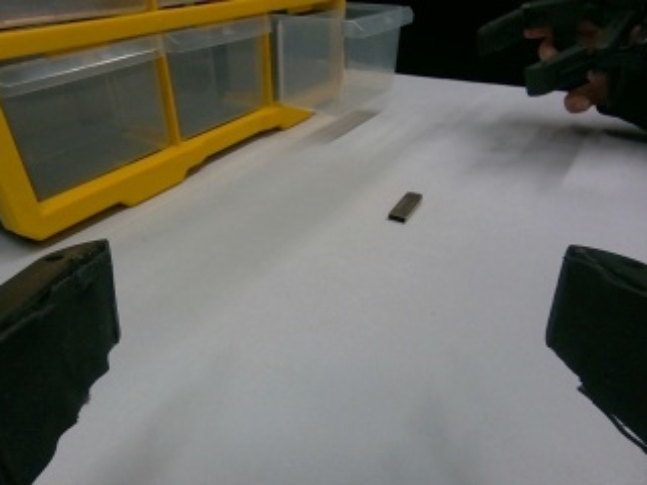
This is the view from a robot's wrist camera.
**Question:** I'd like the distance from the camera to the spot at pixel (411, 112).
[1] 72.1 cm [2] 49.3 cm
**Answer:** [2] 49.3 cm

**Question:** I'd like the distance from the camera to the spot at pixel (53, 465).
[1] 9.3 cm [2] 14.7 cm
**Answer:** [2] 14.7 cm

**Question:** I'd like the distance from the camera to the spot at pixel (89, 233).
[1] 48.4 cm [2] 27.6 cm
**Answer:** [2] 27.6 cm

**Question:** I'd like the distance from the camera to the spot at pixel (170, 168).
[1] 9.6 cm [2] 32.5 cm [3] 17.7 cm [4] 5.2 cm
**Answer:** [2] 32.5 cm

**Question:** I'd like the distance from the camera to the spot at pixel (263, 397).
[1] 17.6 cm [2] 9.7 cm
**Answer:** [1] 17.6 cm

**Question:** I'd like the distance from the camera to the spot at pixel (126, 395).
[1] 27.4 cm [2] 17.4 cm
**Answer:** [2] 17.4 cm

